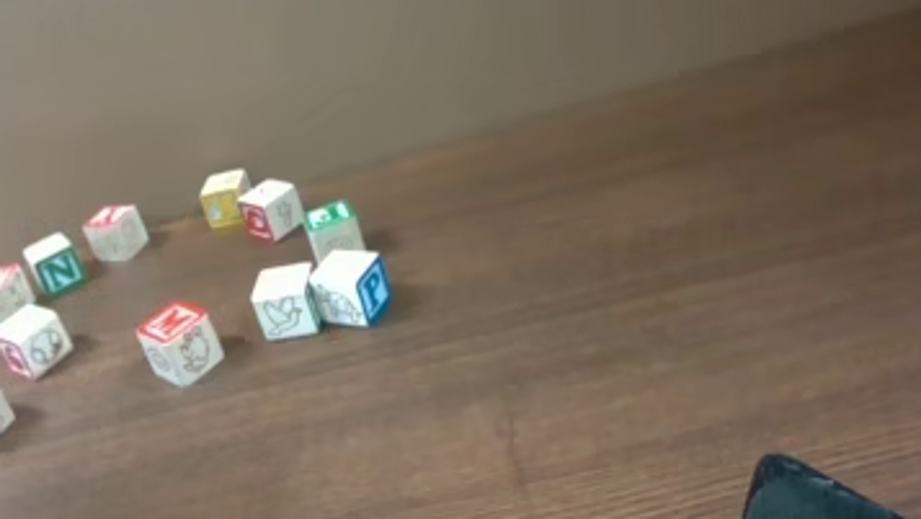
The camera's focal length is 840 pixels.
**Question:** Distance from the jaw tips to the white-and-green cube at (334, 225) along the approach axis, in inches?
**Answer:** Measured along the approach axis, the fingertips are short of the white-and-green cube at (334, 225) by 14.7 in.

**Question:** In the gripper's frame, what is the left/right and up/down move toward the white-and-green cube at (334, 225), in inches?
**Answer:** In the gripper's frame, pointing the fingers straight at the white-and-green cube at (334, 225) calls for a shift of 0.3 in left and 6.2 in down.

